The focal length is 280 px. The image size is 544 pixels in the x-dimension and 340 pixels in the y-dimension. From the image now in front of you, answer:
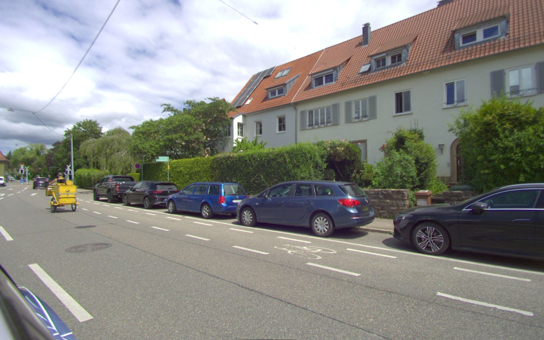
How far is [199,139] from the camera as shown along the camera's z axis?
2254cm

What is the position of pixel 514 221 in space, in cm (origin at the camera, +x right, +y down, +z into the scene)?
(436, 89, 498)

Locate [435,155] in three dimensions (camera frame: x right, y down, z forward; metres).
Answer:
(6.52, -0.53, 10.96)

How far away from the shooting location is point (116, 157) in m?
28.8

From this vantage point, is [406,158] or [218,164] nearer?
[406,158]

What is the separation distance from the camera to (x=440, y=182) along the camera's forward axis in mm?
13307

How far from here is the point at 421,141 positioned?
12.0m

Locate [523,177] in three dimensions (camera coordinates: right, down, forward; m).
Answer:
(7.00, 0.21, 7.75)

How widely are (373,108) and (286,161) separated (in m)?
9.29

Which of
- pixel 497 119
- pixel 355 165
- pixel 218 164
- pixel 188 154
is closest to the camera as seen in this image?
pixel 497 119

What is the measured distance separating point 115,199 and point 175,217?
8.48 metres

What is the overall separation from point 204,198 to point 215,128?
43.0 ft

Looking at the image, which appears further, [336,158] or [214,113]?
[214,113]

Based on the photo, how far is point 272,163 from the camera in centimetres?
1404

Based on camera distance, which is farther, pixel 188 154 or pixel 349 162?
pixel 188 154

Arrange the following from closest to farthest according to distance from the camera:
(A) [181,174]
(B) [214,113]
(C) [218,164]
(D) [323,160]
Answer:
1. (D) [323,160]
2. (C) [218,164]
3. (A) [181,174]
4. (B) [214,113]

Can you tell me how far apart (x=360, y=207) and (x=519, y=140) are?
4817mm

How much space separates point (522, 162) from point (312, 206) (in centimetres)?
584

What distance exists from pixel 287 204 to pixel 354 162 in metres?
8.40

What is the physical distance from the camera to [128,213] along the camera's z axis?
1329 cm

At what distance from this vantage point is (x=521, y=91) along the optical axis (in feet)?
46.5

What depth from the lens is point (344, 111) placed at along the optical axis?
20.7 m

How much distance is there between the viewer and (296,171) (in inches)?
515
